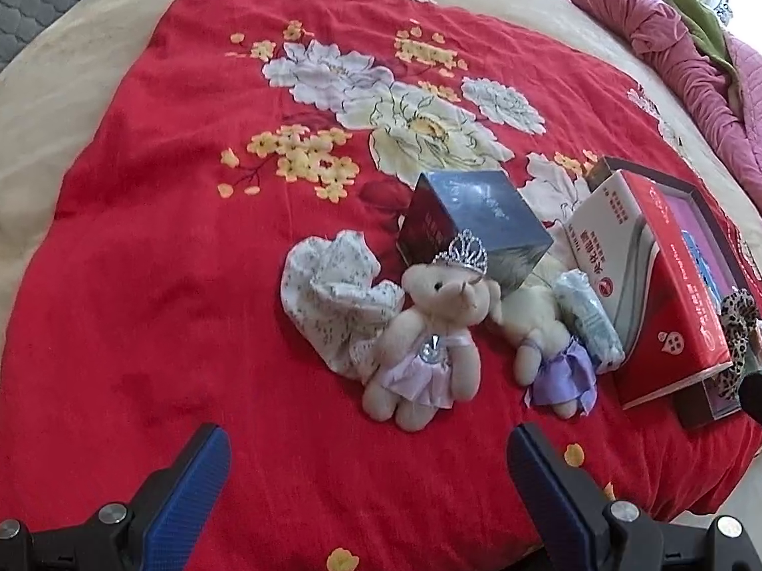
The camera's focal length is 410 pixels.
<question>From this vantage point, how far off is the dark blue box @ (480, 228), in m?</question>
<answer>Its depth is about 0.248 m.</answer>
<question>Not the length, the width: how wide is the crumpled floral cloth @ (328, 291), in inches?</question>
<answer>Best guess: 2.1 in.</answer>
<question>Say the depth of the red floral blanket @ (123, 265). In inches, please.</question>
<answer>Its depth is about 9.3 in.</answer>
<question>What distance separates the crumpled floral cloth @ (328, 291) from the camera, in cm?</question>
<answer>Maybe 23.0 cm.</answer>
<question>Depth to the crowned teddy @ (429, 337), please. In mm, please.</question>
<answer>Close to 233 mm.</answer>
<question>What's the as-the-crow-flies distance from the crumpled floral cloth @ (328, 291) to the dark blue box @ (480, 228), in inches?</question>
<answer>The distance is about 4.1 in.</answer>
